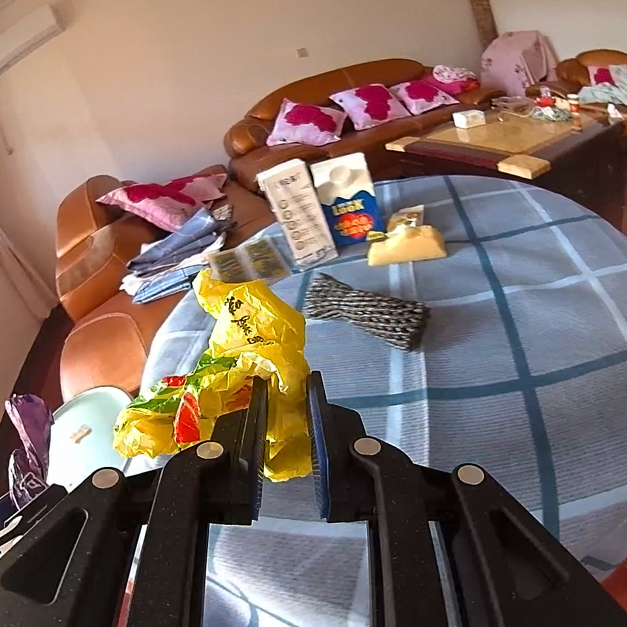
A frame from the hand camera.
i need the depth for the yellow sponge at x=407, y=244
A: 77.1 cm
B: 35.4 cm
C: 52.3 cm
B

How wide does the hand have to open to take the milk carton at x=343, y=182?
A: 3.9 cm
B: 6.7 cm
B

